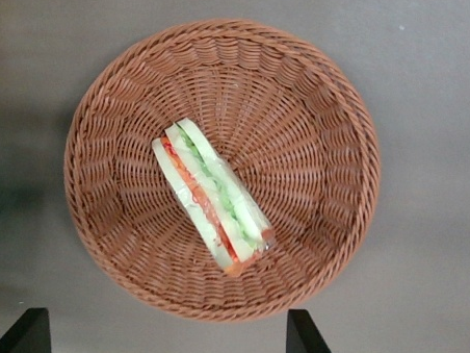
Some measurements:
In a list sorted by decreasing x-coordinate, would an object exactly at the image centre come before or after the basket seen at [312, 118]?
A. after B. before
A.
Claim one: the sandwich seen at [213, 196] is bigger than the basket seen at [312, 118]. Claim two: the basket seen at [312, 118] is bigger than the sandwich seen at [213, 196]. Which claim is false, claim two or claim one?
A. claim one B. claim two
A.
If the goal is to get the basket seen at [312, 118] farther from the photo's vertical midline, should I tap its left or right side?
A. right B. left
B.
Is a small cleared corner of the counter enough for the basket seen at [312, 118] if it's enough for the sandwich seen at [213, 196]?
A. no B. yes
A.
